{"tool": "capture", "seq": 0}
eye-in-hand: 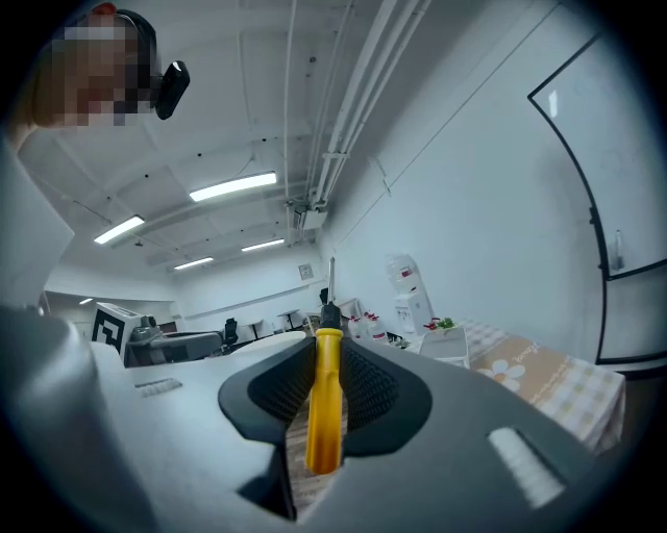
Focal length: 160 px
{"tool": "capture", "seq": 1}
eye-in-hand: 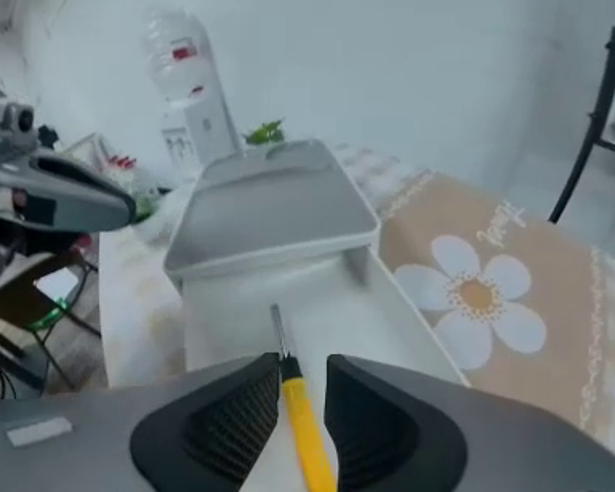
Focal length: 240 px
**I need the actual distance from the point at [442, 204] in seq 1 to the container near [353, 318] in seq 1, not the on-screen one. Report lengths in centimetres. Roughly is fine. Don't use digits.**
Twenty-five centimetres

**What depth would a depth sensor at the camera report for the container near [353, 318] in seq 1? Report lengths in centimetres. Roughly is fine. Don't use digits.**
Twenty-two centimetres

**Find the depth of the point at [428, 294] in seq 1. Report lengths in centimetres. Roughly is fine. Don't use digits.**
Twenty-four centimetres

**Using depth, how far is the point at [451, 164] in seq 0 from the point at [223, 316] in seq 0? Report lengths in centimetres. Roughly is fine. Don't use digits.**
Six hundred eleven centimetres

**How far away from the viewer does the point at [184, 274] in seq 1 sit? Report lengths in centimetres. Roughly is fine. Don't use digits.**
Twenty-one centimetres

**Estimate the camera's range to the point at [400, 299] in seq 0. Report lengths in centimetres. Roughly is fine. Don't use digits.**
One hundred sixty-six centimetres

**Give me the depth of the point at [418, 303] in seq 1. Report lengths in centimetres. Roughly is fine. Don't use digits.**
Twenty-four centimetres

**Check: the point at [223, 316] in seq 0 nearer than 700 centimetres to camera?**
Yes

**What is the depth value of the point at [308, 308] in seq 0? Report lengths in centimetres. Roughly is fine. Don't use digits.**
Five hundred six centimetres

